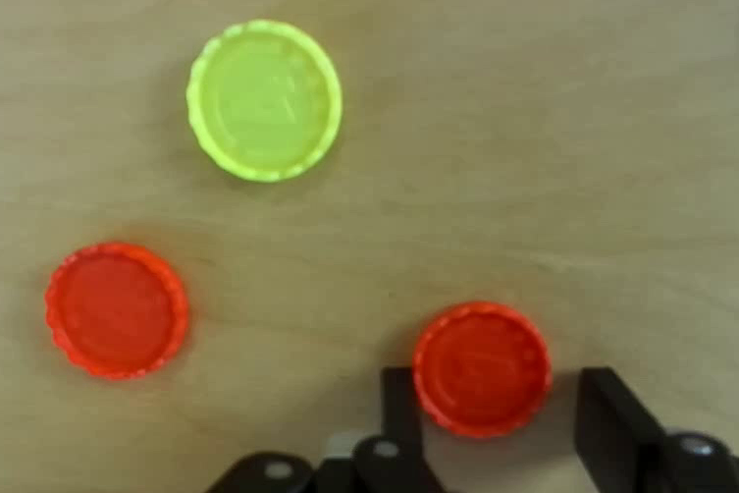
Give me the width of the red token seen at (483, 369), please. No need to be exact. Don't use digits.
three centimetres
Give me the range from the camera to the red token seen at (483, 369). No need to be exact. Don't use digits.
seventeen centimetres
